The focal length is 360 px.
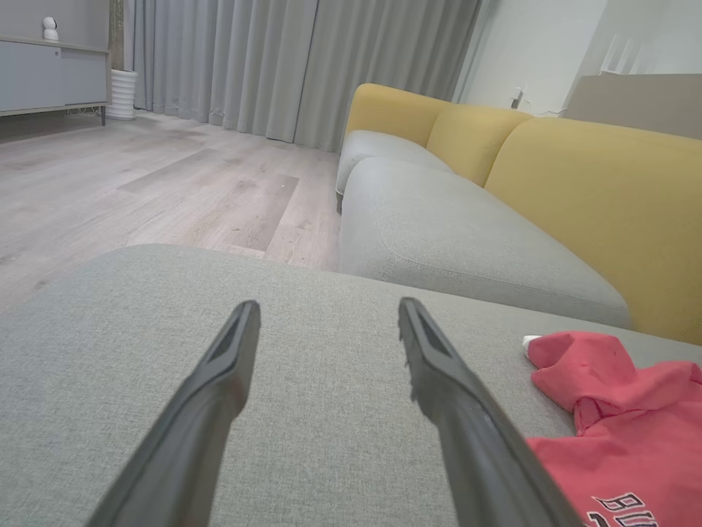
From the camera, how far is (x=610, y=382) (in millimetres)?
293

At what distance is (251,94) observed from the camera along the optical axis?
342.4cm

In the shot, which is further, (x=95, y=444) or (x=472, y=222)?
(x=472, y=222)

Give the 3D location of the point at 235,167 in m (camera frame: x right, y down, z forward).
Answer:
(-0.740, -0.608, 2.253)

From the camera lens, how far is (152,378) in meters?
0.242

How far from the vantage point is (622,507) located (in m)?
0.213

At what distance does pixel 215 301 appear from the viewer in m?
0.344

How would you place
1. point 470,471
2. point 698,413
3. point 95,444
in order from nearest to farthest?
1. point 470,471
2. point 95,444
3. point 698,413

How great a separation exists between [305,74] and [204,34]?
0.966 m

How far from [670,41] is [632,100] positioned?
0.855 feet

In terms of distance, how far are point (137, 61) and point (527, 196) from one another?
364.5 centimetres

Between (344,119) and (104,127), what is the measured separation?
2095 millimetres

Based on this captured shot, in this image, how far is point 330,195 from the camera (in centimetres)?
220.7

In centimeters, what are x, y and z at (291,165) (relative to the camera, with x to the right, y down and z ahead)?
(-44.6, -72.5, 266.2)

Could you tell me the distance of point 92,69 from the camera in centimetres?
219.3

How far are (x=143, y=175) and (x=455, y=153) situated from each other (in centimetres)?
168.6

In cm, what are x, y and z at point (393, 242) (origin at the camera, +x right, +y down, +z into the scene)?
(8.5, -4.2, 73.4)

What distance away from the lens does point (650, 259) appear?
2.593ft

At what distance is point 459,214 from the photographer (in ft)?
3.030

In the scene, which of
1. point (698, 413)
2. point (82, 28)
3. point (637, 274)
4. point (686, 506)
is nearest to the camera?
point (686, 506)

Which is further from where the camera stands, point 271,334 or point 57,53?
point 57,53

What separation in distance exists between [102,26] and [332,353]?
11.751 feet

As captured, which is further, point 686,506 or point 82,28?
point 82,28
